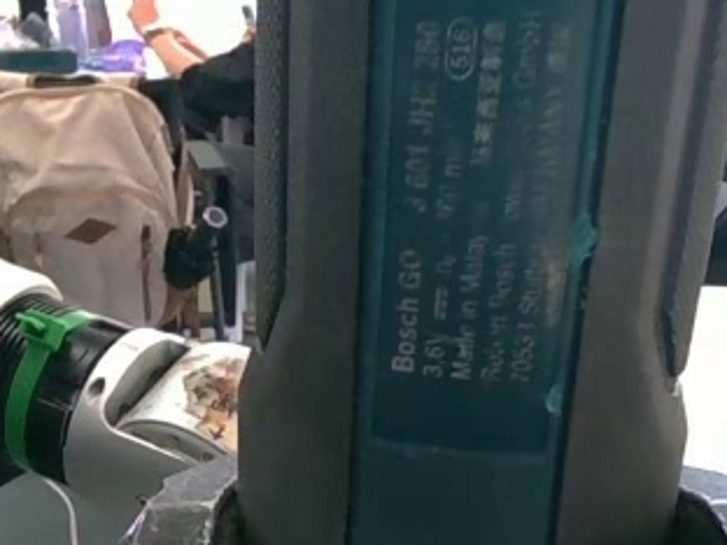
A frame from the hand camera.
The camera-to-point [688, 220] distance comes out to 2.5 inches.
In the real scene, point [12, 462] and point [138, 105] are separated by 41.1 inches, point to point.
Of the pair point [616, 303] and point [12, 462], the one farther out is point [12, 462].
